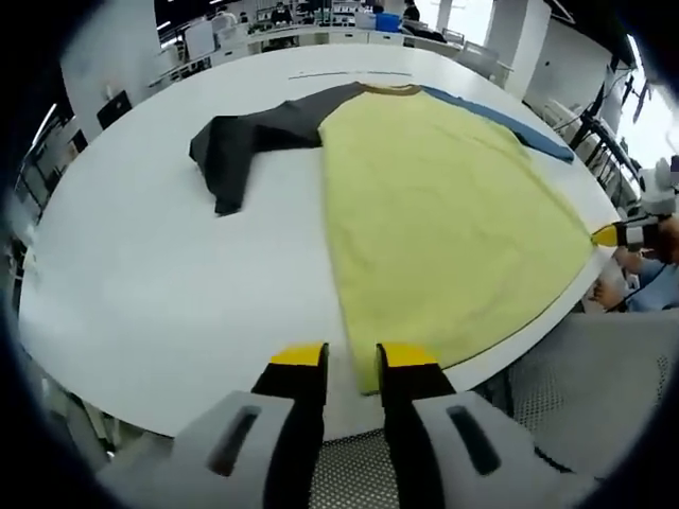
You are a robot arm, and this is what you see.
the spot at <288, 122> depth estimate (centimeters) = 24
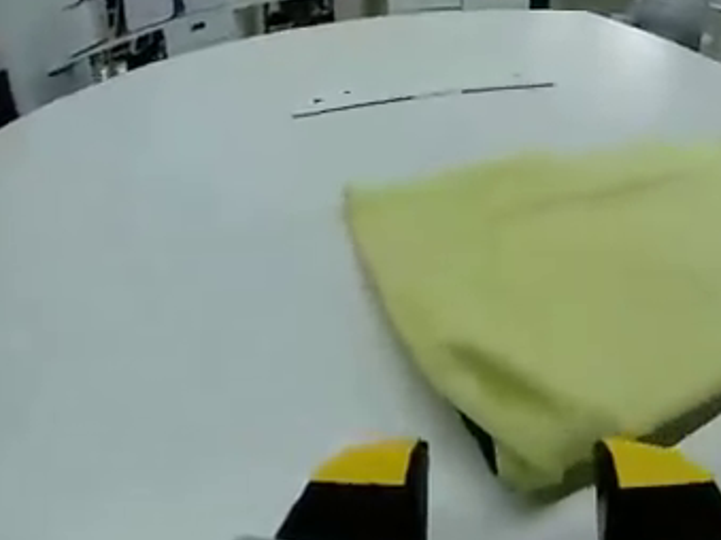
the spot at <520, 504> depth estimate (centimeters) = 13
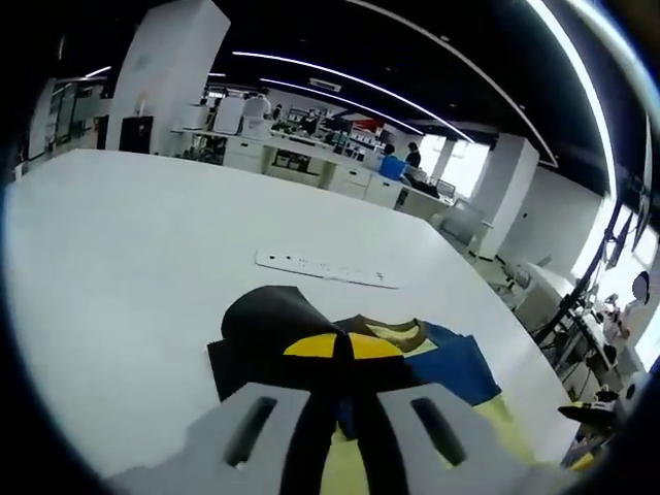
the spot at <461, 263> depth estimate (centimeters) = 71
